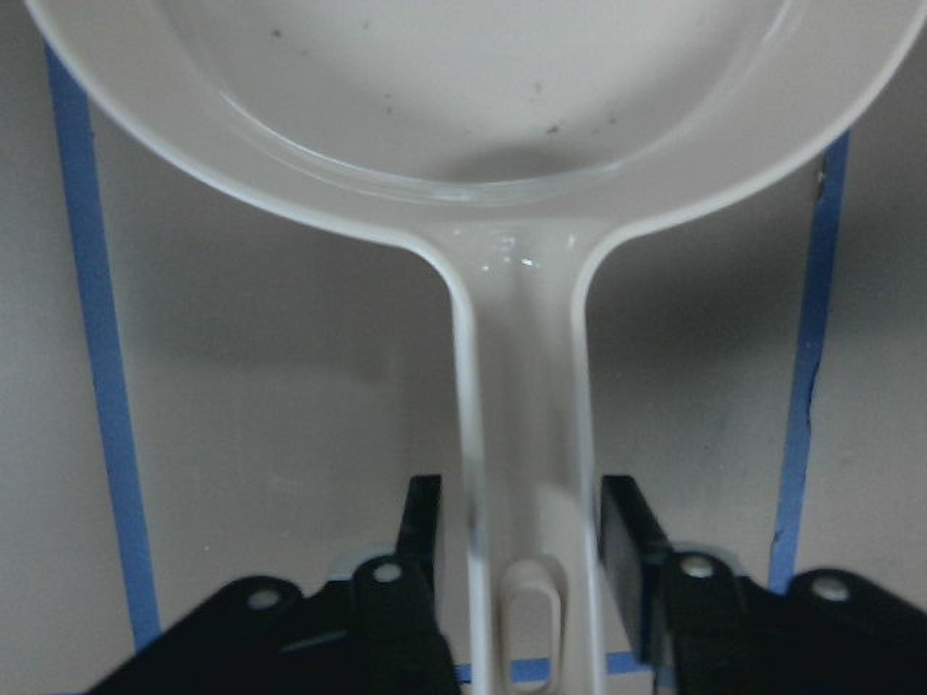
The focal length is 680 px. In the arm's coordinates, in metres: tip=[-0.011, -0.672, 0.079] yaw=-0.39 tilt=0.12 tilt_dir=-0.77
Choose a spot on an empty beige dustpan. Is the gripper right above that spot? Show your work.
Empty beige dustpan: at (478, 103)
Spot straight below the gripper: (524, 509)
Offset right in the picture: about -0.002 m
Offset up in the picture: about 0.097 m
Picture right, in the arm's axes = (cos(yaw), sin(yaw)) = (cos(-0.39), sin(-0.39)) = (0.925, -0.380)
Picture up, in the arm's axes = (-sin(yaw), cos(yaw)) = (0.380, 0.925)
Move = offset right * picture right + offset up * picture up = -0.002 * (0.925, -0.380) + 0.097 * (0.380, 0.925) = (0.035, 0.090) m
New position = tip + move = (-0.011, -0.672) + (0.035, 0.090) = (0.024, -0.582) m
Length of the move = sqrt(0.035^2 + 0.090^2) = 0.097 m
Lined up (within 0.02 m)? 0.097 >= 0.02, so no
